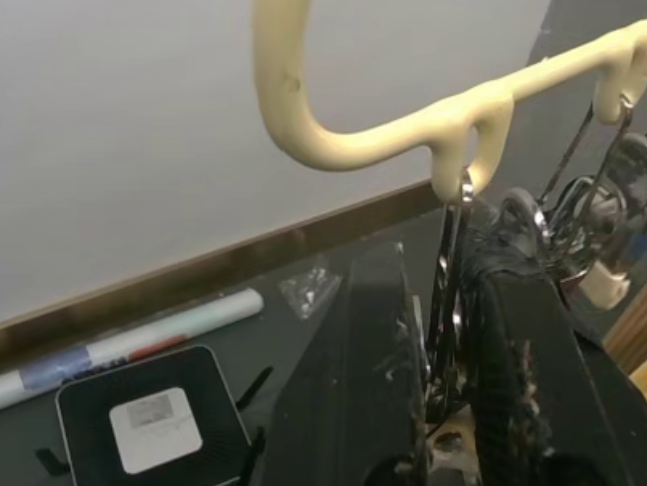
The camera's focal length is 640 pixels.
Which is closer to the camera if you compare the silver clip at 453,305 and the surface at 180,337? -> The silver clip at 453,305
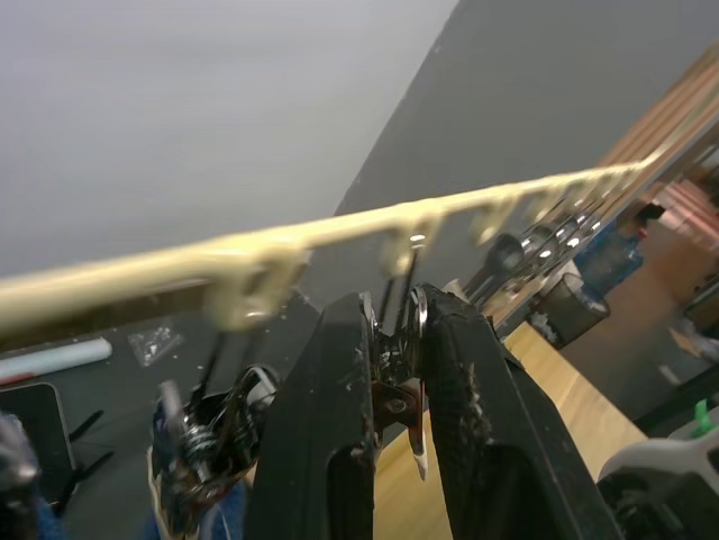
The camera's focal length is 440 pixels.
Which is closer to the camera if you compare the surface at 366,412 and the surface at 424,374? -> The surface at 366,412
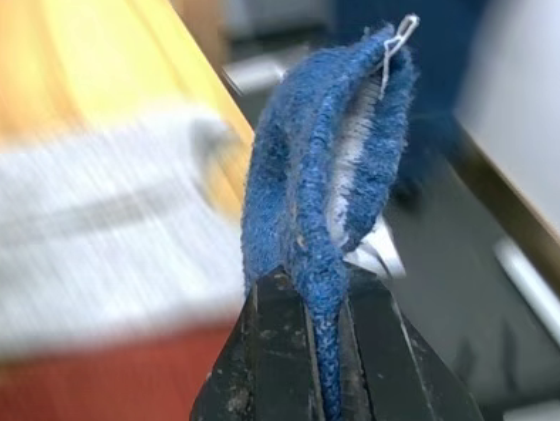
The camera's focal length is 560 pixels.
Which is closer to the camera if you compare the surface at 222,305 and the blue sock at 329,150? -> The blue sock at 329,150
